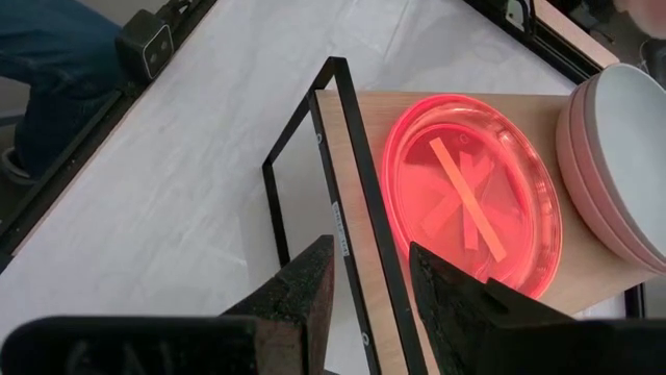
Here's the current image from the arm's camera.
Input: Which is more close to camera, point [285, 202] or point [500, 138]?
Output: Point [500, 138].
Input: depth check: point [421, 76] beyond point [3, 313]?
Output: Yes.
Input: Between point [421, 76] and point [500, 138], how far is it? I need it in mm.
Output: 248 mm.
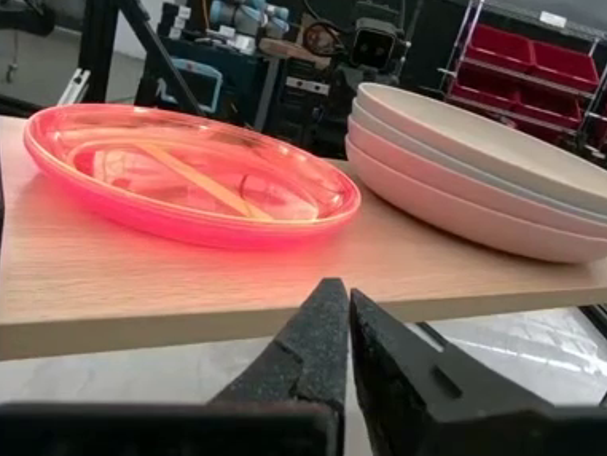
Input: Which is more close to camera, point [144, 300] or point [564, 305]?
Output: Point [144, 300].
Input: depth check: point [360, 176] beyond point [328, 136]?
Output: No.
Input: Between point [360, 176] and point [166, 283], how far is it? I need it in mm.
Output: 188 mm.
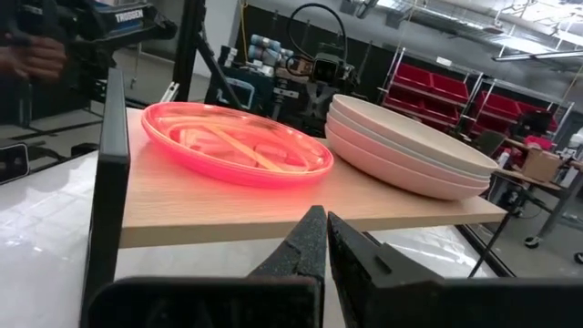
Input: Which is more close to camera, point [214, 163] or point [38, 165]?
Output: Point [214, 163].
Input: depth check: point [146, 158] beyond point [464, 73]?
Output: No.
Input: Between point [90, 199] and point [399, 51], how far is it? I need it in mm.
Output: 4324 mm.
